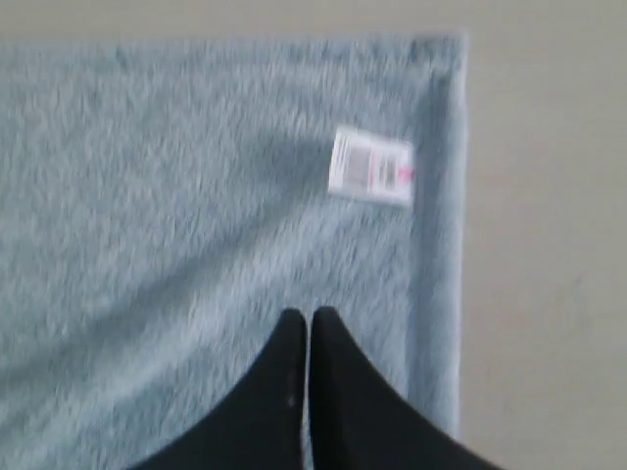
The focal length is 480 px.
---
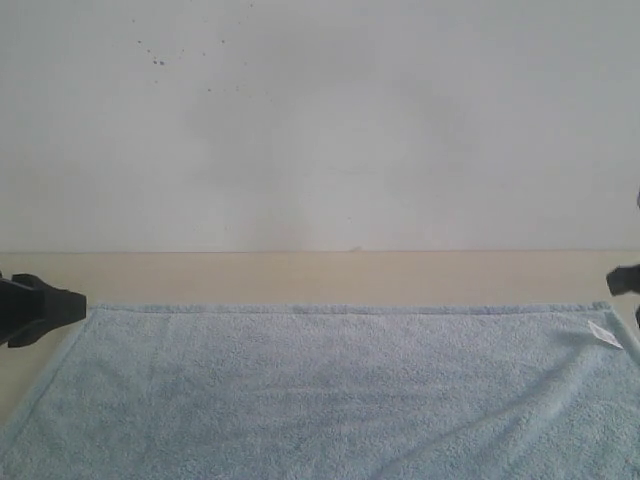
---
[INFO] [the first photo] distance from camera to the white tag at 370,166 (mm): 231
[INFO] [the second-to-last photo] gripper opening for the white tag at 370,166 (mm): 40
